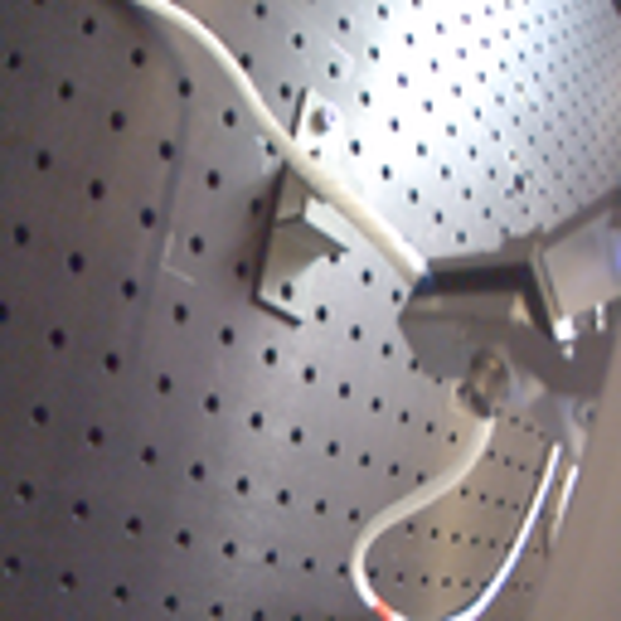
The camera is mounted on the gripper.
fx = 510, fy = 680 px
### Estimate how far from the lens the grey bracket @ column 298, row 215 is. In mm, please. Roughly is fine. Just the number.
225

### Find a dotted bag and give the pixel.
Not in view

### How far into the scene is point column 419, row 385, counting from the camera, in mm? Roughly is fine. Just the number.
304

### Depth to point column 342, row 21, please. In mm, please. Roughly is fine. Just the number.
274

